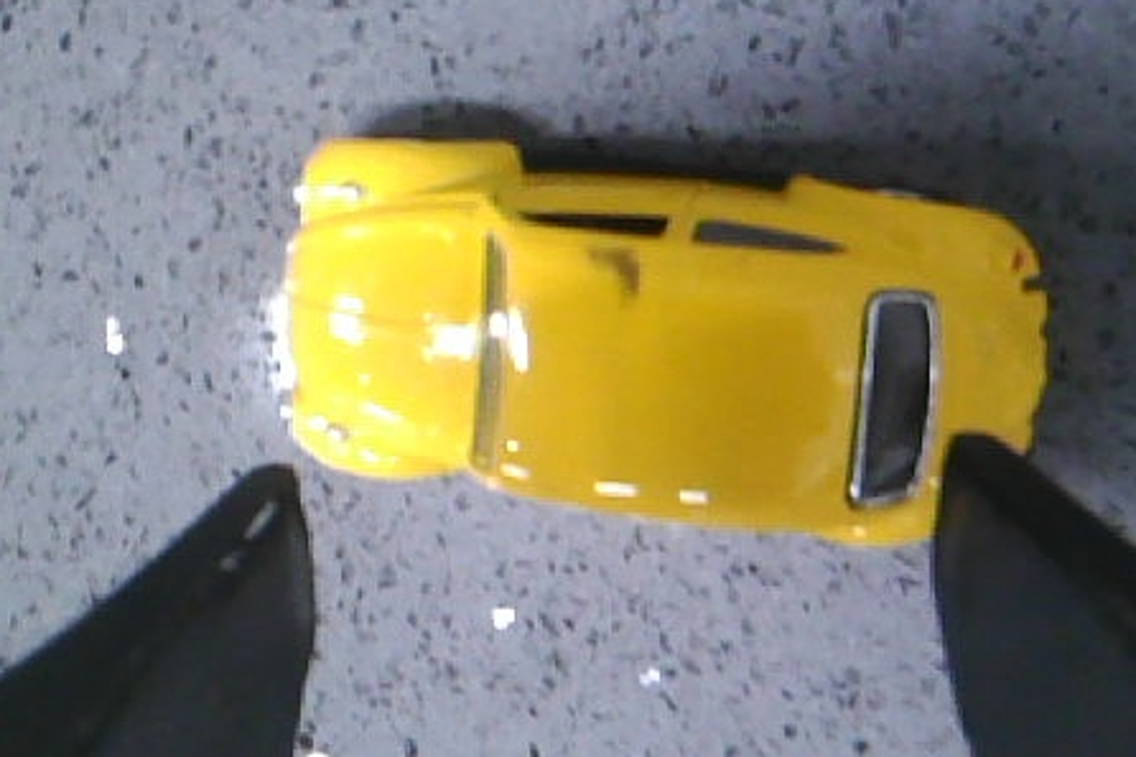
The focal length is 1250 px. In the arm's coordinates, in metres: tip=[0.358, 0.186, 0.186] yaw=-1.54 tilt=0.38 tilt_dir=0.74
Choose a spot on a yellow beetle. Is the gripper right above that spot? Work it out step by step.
Yellow beetle: at (701, 353)
Going straight down, the gripper lands at: (716, 441)
Offset right in the picture ≈ -0.002 m
Offset up in the picture ≈ 0.010 m
Picture right, in the arm's axes = (cos(yaw), sin(yaw)) = (cos(-1.54), sin(-1.54)) = (0.031, -1.000)
Picture up, in the arm's axes = (-sin(yaw), cos(yaw)) = (1.000, 0.031)
Move = offset right * picture right + offset up * picture up = -0.002 * (0.031, -1.000) + 0.010 * (1.000, 0.031) = (0.010, 0.002) m
Target = tip + move = (0.358, 0.186) + (0.010, 0.002) = (0.368, 0.188) m
Length of the move = sqrt(0.010^2 + 0.002^2) = 0.010 m
Lined up (within 0.02 m)? 0.010 < 0.02, so yes
